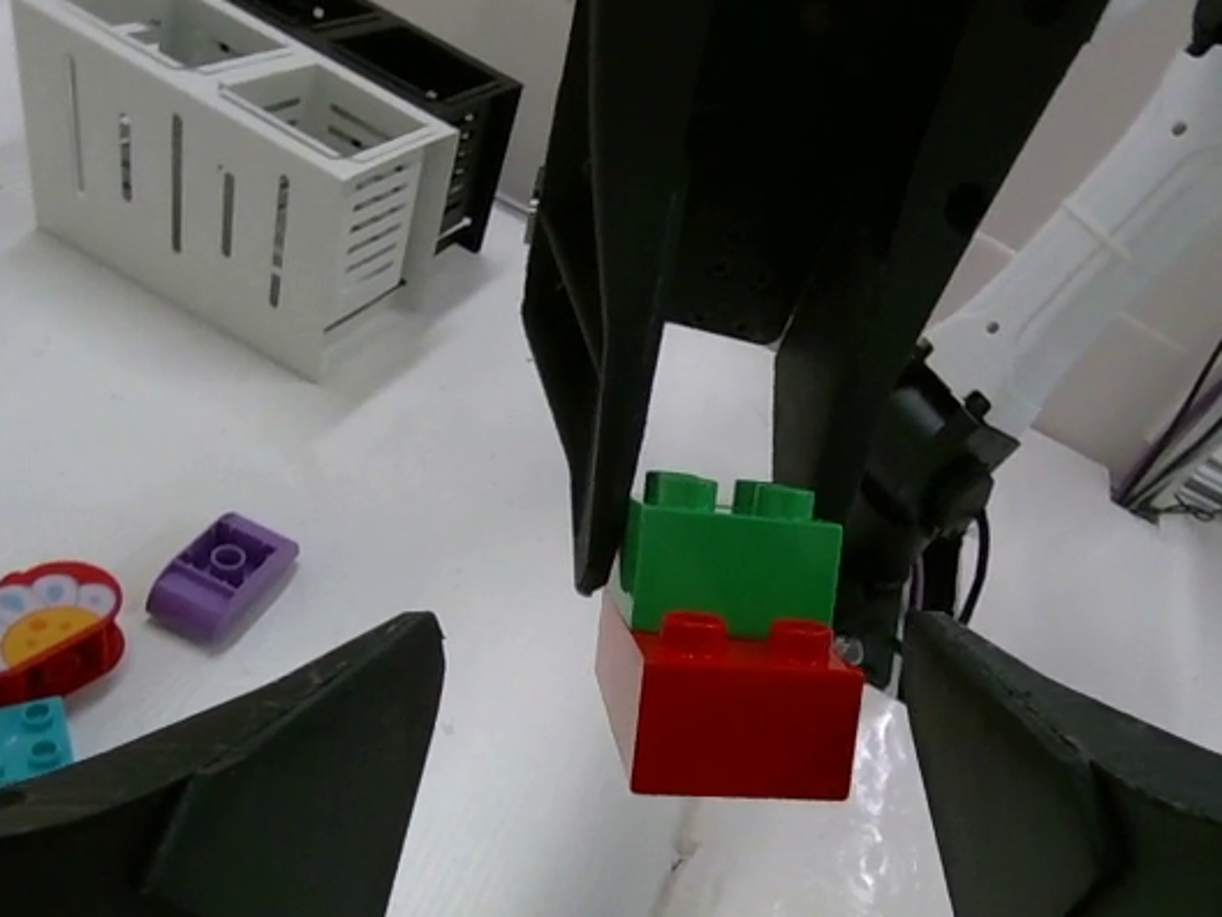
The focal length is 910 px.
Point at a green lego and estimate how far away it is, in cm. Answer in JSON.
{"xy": [753, 563], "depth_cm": 14.0}
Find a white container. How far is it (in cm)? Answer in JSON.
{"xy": [218, 160], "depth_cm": 45.0}
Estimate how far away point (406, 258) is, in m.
0.558
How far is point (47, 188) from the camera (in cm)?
49.8
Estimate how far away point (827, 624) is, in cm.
14.0
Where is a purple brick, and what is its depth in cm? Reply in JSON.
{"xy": [234, 566], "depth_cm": 39.8}
